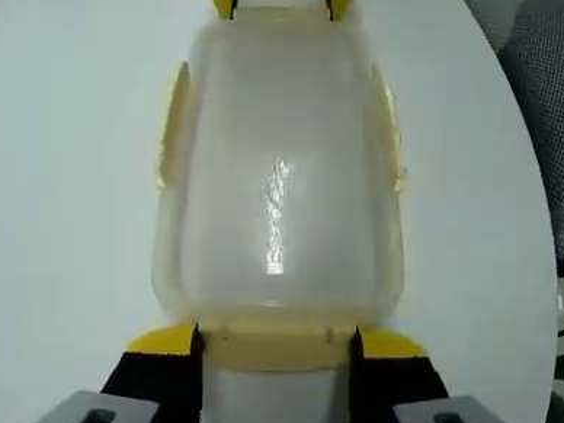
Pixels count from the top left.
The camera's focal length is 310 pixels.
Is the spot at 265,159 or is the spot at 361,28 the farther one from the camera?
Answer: spot at 361,28
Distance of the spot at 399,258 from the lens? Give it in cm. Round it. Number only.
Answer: 14
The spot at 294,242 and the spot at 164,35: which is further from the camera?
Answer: spot at 164,35
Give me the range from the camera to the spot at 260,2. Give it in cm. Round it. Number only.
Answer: 19
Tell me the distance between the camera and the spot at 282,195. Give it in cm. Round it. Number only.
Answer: 15
